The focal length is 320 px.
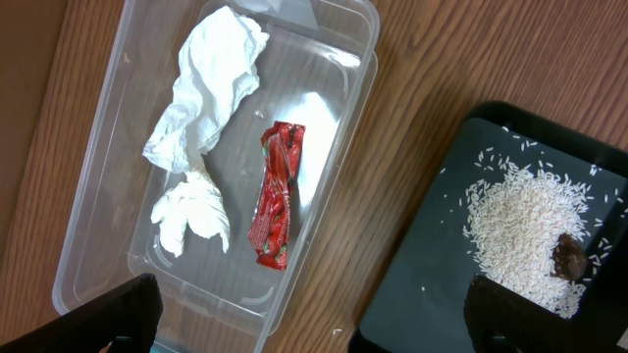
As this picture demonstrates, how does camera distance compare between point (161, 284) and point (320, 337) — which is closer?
point (320, 337)

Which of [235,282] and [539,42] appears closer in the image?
[539,42]

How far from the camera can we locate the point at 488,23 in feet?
0.941

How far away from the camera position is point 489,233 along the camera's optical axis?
0.978 feet

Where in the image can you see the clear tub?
(324, 108)

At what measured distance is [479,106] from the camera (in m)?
0.292

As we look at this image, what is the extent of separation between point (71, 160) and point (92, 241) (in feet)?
0.504

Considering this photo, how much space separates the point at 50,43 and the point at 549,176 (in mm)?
542

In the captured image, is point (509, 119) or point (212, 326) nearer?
point (509, 119)

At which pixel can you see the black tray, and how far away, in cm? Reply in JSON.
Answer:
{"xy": [443, 256], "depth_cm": 30.9}

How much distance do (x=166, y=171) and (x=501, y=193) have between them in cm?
33.7

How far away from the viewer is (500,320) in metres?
0.077

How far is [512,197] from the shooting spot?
29.1cm

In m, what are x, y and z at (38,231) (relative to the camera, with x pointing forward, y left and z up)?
(0.396, 0.343, -0.072)

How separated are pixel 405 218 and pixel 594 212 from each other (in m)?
0.161

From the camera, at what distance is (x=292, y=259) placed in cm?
32.8

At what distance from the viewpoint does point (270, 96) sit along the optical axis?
32.4 cm

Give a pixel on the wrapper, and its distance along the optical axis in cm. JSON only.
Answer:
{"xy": [277, 196], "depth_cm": 30.0}

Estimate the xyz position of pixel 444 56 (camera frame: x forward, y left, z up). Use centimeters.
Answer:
(29.6, -12.4, 11.1)

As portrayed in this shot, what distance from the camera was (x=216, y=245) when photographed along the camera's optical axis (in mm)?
350
